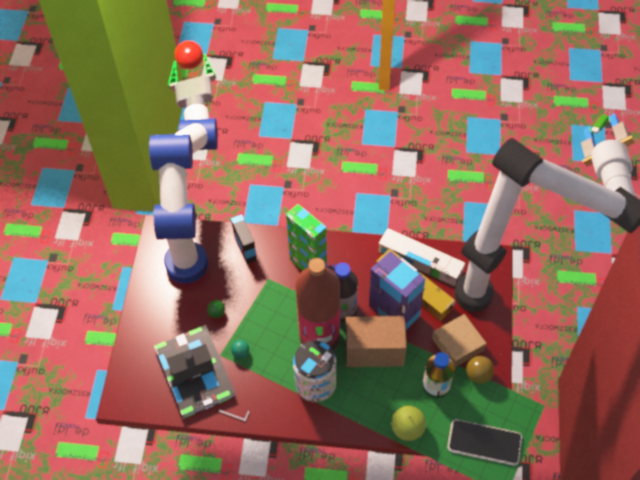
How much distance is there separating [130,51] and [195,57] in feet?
1.25

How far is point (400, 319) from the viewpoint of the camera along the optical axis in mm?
2038

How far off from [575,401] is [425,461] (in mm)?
451

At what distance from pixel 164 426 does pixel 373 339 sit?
1.539 feet

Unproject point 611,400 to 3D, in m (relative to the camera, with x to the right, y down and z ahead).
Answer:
(0.649, 0.357, 2.172)

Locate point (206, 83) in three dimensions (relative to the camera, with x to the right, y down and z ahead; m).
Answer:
(-0.272, -0.375, 2.337)

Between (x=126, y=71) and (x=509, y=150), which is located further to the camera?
(x=126, y=71)

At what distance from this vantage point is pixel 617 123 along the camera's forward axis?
2.01 metres

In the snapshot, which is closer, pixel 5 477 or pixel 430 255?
pixel 430 255

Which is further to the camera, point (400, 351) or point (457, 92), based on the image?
point (457, 92)

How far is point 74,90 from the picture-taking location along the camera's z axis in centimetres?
268.1

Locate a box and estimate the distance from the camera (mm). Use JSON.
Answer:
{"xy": [459, 340], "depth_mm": 2069}

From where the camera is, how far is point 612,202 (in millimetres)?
1835

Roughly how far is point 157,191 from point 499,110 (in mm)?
1203

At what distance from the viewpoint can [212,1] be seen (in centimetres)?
367.3

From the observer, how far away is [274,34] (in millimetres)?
3579

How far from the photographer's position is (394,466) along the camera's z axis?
8.906 ft

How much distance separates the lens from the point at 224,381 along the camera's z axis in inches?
80.56
